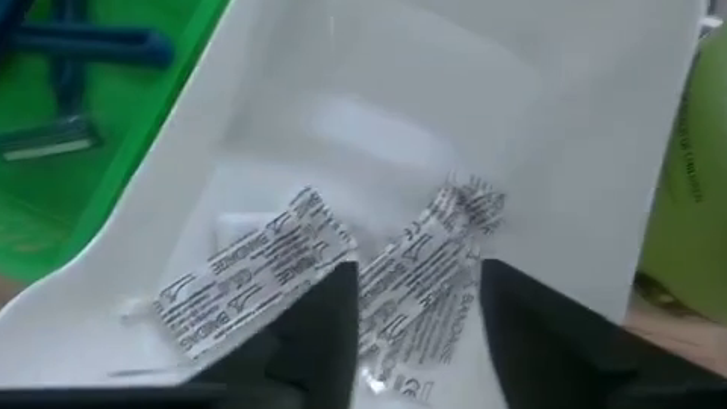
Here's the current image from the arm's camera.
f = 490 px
Question: For a narrow frame that holds only half the photo, right or left, which half should go in so the part of the green basket located at 15,214 is excluded?
Answer: right

Question: If someone blew on the green basket located at 15,214 from the side facing the middle of the photo, which way would it drift in the image, left or right?
Answer: left

